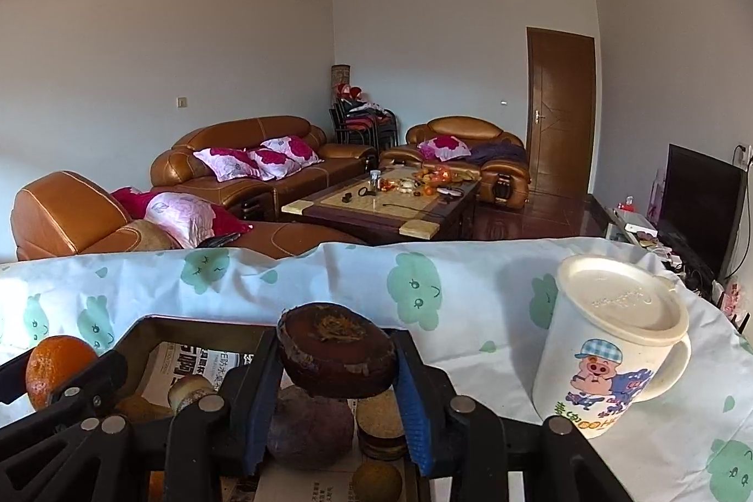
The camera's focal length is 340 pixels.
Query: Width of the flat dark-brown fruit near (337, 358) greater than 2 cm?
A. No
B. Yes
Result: B
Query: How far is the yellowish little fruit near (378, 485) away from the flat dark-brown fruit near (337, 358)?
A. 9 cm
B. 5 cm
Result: A
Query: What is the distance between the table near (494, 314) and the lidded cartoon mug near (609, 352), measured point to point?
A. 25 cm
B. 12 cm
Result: B
